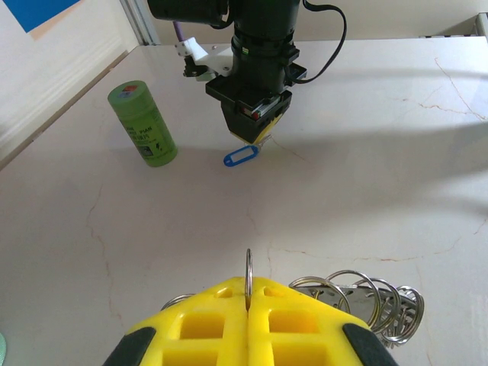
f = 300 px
How wide does the cylinder measure? No need to be exact.
5 cm
What's the camera's distance to the blue key? No need to be exact.
39 cm
How long is the cylinder in actual size? No need to be exact.
11 cm
